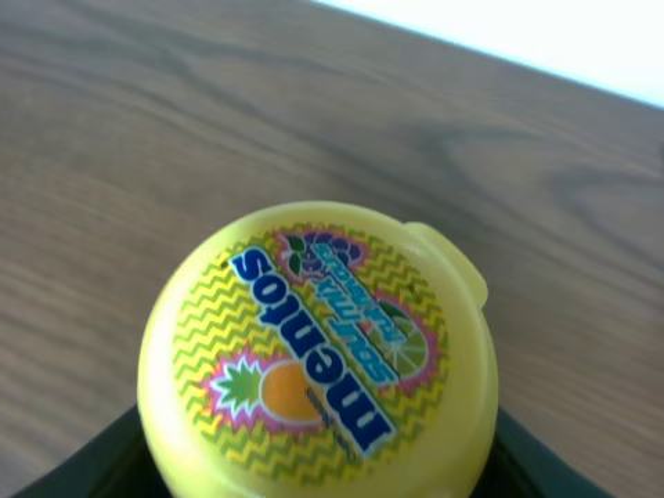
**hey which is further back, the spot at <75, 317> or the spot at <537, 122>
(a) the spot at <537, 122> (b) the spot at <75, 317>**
a

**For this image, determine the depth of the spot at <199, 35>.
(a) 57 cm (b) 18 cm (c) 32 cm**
c

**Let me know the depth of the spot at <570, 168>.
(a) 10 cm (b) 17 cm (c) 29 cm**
c

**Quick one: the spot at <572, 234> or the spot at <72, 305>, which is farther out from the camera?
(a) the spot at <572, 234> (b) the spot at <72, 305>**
a

